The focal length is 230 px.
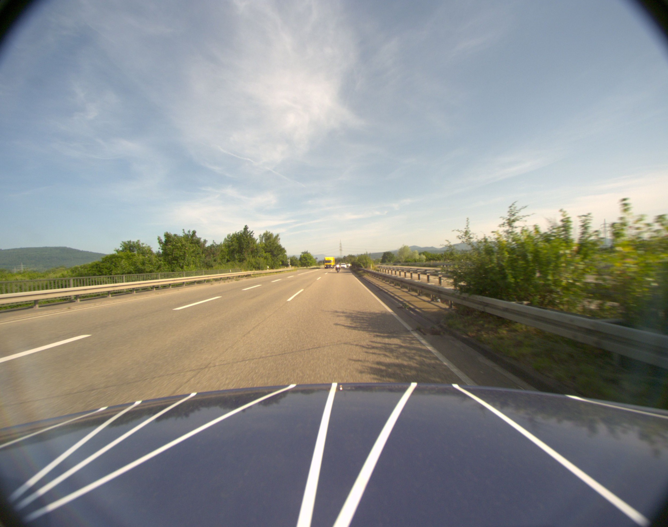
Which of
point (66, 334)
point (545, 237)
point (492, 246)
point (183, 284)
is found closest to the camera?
point (545, 237)

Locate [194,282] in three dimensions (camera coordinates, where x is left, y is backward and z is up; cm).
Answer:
(1143, -1909, -132)

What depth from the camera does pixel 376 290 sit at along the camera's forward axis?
12992 mm

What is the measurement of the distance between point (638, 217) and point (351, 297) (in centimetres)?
875

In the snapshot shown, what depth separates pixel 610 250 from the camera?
9.66 feet

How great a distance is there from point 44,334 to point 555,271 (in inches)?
444

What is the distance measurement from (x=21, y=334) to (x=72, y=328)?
92 centimetres

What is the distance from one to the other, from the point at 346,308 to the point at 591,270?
6.23m

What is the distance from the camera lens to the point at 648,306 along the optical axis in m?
2.68

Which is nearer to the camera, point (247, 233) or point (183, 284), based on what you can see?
point (183, 284)

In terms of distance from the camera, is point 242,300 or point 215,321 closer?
point 215,321

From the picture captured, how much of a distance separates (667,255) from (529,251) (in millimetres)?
1975

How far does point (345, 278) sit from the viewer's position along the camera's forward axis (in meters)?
22.2

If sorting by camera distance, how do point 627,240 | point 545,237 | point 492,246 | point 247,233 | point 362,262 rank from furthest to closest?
point 247,233 > point 362,262 > point 492,246 > point 545,237 > point 627,240

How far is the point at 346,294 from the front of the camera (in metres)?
12.0

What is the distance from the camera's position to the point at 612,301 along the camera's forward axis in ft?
10.6

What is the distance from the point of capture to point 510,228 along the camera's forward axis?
478 centimetres

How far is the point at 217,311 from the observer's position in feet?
27.8

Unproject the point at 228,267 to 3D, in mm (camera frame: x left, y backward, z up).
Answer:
(13575, -29937, -125)

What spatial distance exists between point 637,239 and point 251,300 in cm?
1090

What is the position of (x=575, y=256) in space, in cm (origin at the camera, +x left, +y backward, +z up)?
(-346, -338, 14)

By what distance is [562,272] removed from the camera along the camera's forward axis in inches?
142

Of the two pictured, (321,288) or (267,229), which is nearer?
(321,288)
